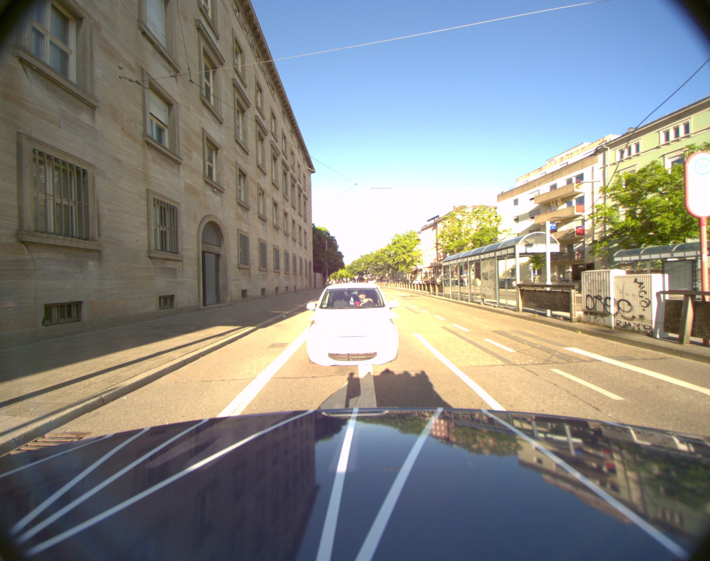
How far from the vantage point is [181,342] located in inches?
264

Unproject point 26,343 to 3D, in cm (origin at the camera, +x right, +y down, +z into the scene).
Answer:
(-739, 134, 559)

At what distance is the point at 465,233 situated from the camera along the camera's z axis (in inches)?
1800

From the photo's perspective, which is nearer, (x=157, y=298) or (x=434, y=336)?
(x=434, y=336)

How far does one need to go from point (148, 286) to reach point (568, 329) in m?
13.4

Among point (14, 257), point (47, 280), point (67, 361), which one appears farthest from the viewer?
point (47, 280)

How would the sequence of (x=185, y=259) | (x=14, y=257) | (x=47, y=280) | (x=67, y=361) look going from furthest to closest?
(x=185, y=259), (x=47, y=280), (x=14, y=257), (x=67, y=361)

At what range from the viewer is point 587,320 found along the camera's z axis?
6676 mm

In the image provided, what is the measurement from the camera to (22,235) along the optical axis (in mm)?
5530

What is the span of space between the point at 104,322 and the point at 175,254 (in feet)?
12.0

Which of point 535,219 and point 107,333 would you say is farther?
point 535,219

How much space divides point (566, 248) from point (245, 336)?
131ft

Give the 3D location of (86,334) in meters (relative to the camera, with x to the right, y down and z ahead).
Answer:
(-7.37, 1.40, 6.80)

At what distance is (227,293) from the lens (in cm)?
1416

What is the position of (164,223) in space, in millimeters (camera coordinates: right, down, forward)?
(-7824, -2414, 10162)

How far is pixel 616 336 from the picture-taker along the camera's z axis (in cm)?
593

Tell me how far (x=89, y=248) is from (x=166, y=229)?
353cm

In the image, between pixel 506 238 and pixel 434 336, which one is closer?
pixel 434 336

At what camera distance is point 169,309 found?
999 centimetres

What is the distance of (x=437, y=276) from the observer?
6242 centimetres

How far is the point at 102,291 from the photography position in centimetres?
728

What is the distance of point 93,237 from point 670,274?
85.9ft

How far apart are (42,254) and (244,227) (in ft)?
35.9
